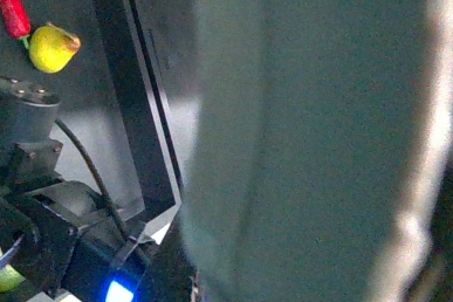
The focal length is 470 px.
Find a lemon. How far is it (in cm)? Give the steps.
Pixel: (54, 46)
Opposite edges: (36, 66), (65, 30)
Apparent size = √((65 − 36)² + (66 − 30)²) = 46 px
Real size ≈ 7.0 cm
Distance from the camera = focal length × real size ÷ apparent size = 470 × 7.0 ÷ 46 = 71.5 cm
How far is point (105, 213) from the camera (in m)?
0.367
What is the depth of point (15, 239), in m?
0.338
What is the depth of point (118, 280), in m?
0.317
